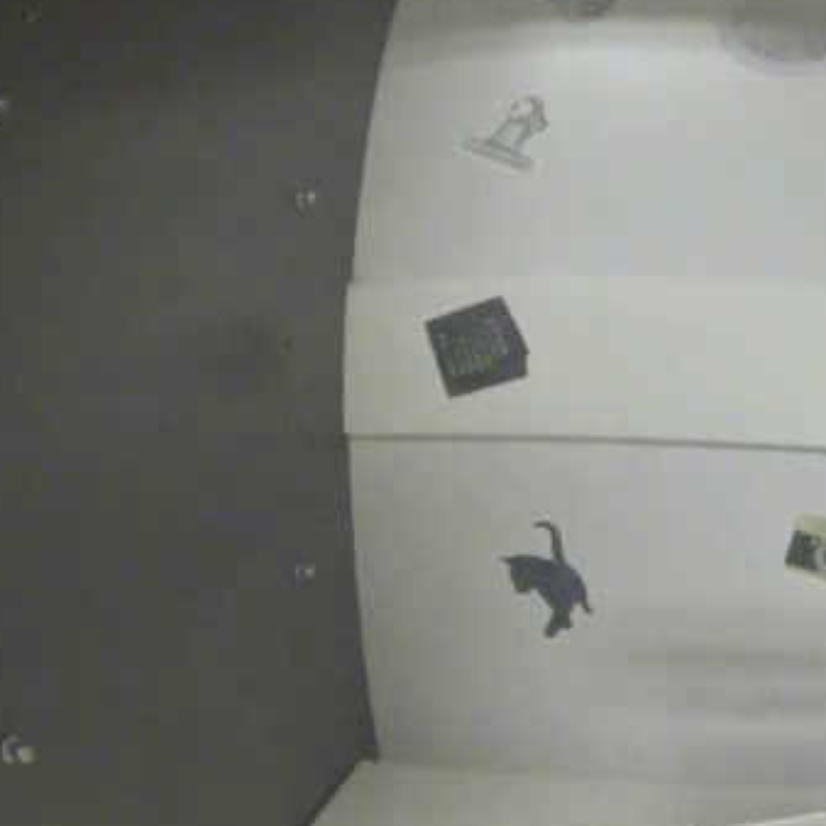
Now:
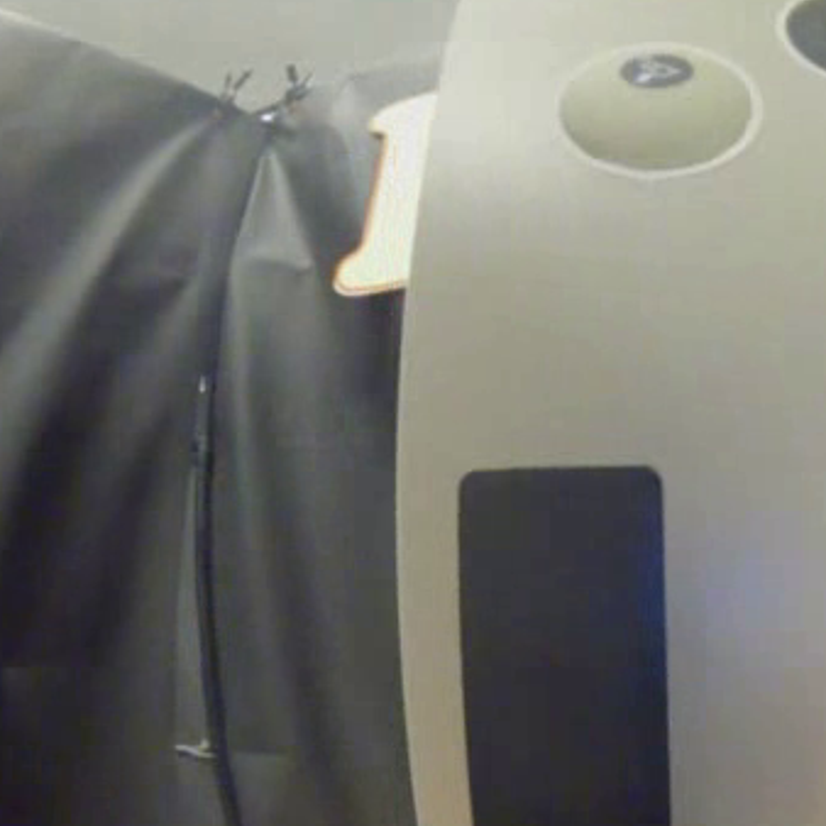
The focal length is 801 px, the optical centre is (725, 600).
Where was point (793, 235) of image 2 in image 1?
out of view
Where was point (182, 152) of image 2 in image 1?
out of view
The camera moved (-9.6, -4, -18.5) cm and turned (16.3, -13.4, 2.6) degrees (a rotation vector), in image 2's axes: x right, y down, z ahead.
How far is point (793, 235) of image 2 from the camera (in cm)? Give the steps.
In image 1: out of view, so can't triangulate
Depth by eye ≈ 14.7 cm
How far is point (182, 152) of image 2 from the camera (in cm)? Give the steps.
In image 1: out of view, so can't triangulate
Depth by eye ≈ 60.3 cm
